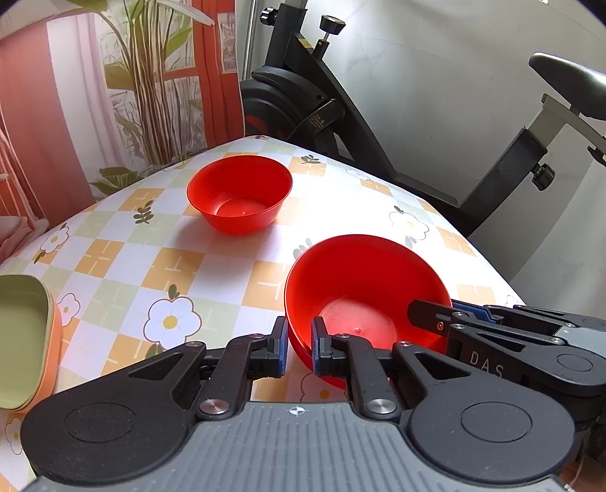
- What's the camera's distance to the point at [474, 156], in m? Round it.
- That's 0.70 metres.
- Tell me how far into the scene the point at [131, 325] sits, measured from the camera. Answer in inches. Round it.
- Somewhere near 9 inches.
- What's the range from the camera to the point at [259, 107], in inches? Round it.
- Somewhere near 28 inches.
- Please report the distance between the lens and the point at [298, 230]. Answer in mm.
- Looks like 334 millimetres.
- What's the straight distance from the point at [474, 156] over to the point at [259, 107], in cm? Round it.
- My estimate is 65 centimetres.
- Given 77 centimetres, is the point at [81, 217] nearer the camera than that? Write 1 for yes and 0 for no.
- 1
